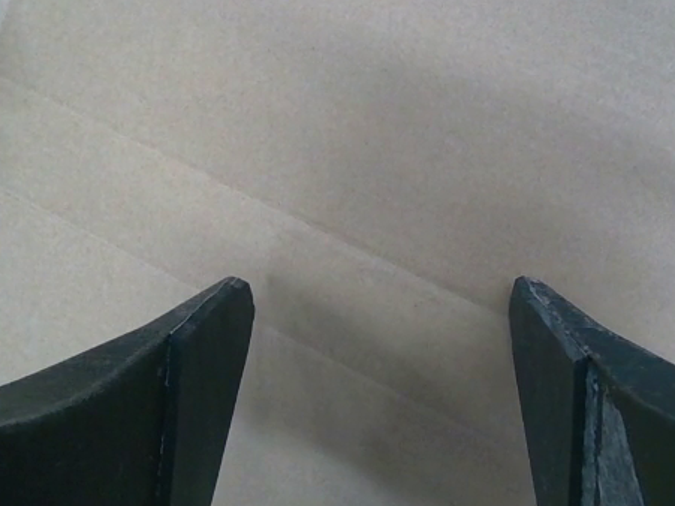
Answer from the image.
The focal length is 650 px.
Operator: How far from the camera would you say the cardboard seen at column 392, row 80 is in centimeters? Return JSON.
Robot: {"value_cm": 15.9}
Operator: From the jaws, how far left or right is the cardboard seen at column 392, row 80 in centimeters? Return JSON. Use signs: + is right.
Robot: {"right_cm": 0.4}
